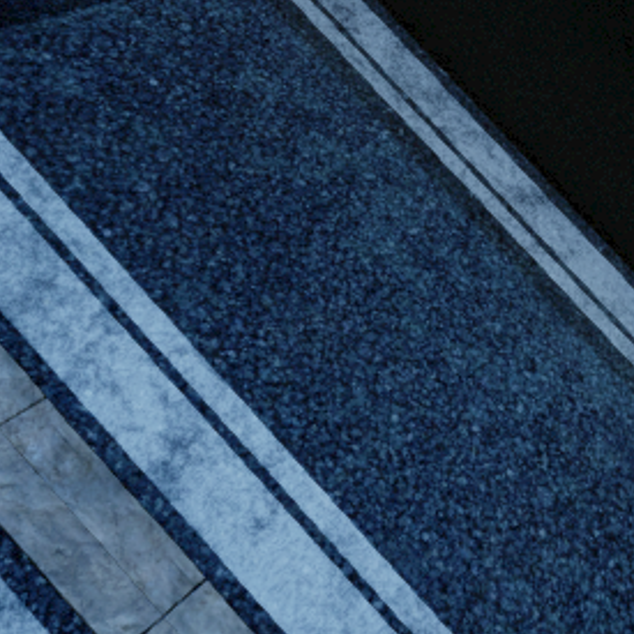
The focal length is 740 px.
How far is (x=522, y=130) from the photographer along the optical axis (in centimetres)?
644

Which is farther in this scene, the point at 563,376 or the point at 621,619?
the point at 563,376

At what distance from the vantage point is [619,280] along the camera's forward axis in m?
6.14

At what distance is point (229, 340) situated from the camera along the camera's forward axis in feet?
14.8

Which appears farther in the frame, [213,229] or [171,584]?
[213,229]

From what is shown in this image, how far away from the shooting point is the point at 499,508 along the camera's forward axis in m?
4.53

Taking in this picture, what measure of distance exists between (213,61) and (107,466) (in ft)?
10.6

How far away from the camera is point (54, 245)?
446cm

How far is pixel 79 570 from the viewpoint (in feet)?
11.6

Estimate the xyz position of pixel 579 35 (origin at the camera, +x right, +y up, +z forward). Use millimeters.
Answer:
(2045, 2134, 5744)

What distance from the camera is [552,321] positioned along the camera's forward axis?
5591 millimetres

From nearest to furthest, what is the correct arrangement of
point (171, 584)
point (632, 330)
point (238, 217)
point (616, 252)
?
point (171, 584)
point (238, 217)
point (632, 330)
point (616, 252)

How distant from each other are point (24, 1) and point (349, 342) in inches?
124

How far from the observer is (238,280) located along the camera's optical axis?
188 inches

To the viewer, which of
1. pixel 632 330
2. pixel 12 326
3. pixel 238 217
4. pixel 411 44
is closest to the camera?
pixel 12 326

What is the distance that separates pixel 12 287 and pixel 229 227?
4.51ft

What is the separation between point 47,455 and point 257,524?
112 centimetres

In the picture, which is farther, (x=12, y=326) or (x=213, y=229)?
(x=213, y=229)

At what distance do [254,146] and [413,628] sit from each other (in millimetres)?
3422

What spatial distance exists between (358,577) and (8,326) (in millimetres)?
2332

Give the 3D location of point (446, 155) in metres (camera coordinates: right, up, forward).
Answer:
(1.09, 1.30, 6.15)

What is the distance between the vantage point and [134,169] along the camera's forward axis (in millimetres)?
4954

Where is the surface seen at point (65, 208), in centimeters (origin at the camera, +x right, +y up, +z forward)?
(-145, 61, 462)
